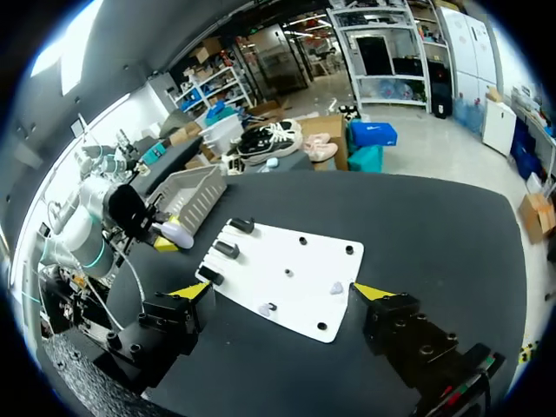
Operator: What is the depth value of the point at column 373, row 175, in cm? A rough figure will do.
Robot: 36 centimeters
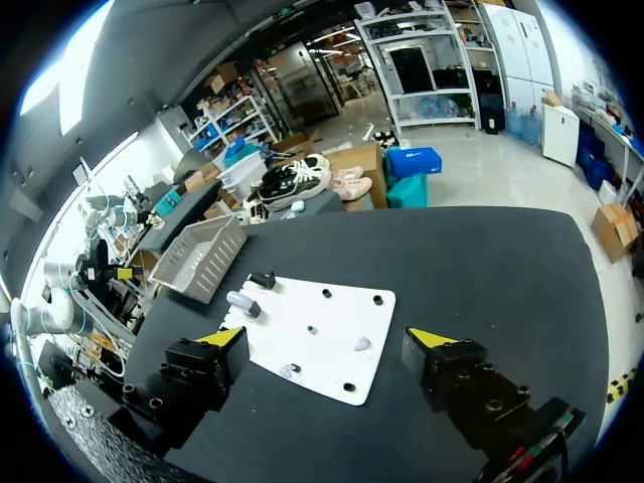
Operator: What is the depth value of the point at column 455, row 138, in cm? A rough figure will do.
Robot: 195 centimeters
